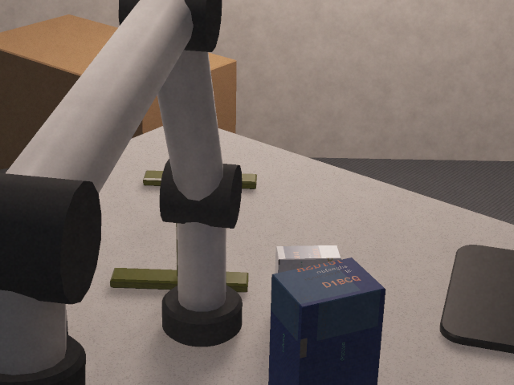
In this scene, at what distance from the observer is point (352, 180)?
4.788 ft

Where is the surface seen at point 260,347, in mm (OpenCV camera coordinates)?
(4, 165, 1071)

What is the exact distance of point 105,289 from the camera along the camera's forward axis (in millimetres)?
1171

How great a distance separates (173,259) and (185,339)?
0.627 feet

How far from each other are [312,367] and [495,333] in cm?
28.6

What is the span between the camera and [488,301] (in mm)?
1146

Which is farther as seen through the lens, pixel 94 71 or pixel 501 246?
pixel 501 246

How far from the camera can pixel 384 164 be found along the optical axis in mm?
3831

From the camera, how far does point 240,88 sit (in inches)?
147.68

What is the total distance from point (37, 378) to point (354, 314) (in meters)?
0.40

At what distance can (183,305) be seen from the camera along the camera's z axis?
42.32 inches

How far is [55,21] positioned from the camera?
3382 millimetres

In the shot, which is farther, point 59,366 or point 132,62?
point 132,62

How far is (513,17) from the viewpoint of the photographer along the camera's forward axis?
3633 mm

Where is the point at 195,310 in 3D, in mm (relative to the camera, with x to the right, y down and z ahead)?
(-65, 125, 1067)

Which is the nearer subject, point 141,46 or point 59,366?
point 59,366

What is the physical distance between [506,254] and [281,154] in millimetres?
421

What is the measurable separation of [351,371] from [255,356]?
168mm

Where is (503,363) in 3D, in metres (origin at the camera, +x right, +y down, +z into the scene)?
(0.258, 0.179, 1.054)

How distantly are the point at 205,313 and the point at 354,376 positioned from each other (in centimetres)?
21.0

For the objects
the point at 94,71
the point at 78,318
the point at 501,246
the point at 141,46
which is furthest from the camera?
the point at 501,246

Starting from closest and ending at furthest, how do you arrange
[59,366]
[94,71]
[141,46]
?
[59,366]
[94,71]
[141,46]

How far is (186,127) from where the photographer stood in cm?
91.8
